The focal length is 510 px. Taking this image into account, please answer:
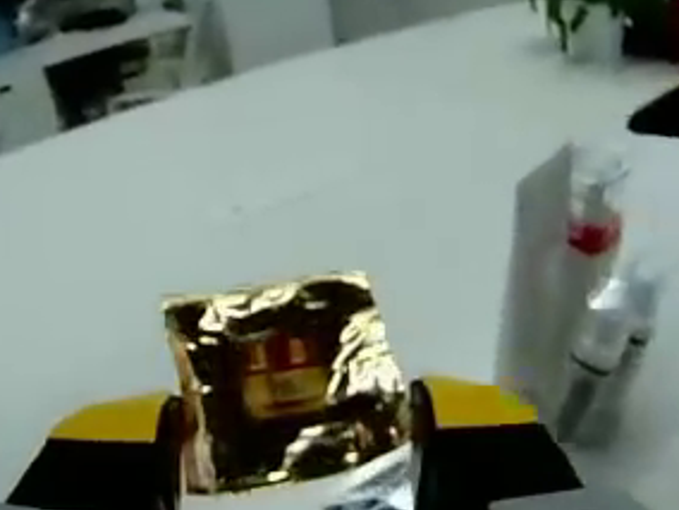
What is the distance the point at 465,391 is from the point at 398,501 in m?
0.227

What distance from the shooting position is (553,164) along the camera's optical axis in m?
0.233

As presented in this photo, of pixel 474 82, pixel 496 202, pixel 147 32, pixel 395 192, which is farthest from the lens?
pixel 147 32

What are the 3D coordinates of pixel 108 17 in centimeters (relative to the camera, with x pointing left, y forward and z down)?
(133.3, 248.2, -133.7)

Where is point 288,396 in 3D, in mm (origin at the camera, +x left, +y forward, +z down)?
(12, 129, 37)

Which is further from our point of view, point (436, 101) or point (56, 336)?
point (436, 101)

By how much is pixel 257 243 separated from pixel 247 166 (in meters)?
0.202

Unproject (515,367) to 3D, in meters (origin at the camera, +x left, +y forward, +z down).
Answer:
(-0.109, 0.299, 0.073)

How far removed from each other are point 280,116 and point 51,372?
603 millimetres

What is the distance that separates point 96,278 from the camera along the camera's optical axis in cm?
51.7

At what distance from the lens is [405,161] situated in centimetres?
66.4

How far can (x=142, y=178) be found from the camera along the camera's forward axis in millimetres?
717

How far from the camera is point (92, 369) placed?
0.405 m

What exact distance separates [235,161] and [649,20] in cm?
91.3

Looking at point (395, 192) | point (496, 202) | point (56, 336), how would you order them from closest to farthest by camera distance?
point (56, 336) < point (496, 202) < point (395, 192)

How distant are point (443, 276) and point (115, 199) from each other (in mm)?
470

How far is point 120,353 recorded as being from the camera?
423mm

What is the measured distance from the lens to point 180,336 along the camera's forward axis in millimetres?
138

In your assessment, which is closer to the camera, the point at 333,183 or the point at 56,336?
the point at 56,336

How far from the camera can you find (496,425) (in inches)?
3.52

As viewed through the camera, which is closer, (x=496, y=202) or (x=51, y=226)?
(x=496, y=202)

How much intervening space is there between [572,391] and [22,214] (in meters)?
0.739

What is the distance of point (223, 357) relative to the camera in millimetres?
134
